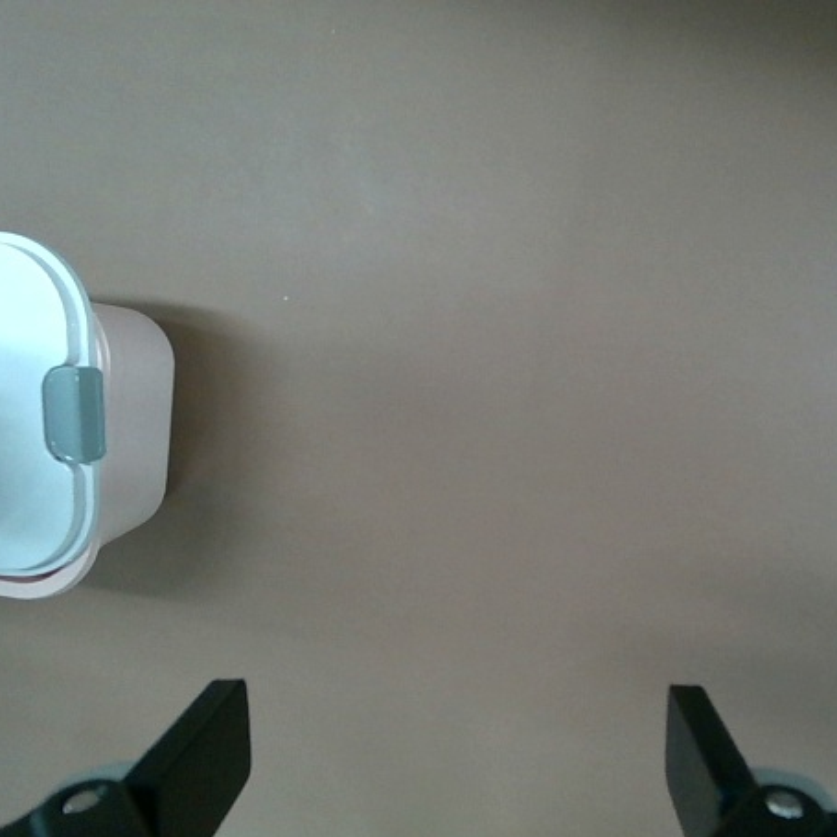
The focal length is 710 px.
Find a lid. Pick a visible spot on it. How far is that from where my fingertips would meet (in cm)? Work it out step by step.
Where the fingertips would meet: pixel (465, 703), depth: about 16.4 cm
Lid: pixel (11, 381), depth: about 47.9 cm
Forward = object depth - fingertip depth = 47.9 - 16.4 = 31.5 cm
Right of the fingertips: about -32.9 cm
Down from the fingertips: about -10.2 cm
Distance = sqrt(forward^2 + right^2 + down^2) = sqrt(31.5^2 + (-32.9)^2 + (-10.2)^2) = 46.7 cm
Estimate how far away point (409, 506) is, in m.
0.634
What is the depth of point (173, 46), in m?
0.598
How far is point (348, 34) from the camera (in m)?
0.583
